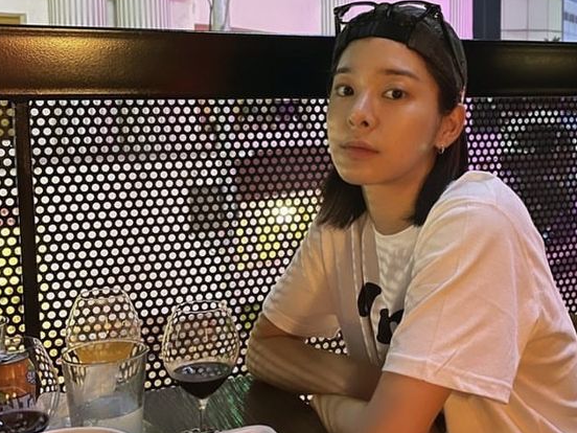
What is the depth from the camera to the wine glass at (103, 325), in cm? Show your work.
Opposite edges: (103, 287), (103, 363)
True size across the line of sight ≈ 12.3 cm
Apparent size = 363 - 287 = 76 px
Focal length ≈ 690 px
Depth = focal length × true size / apparent size = 690 × 12.3 / 76 = 111.7 cm
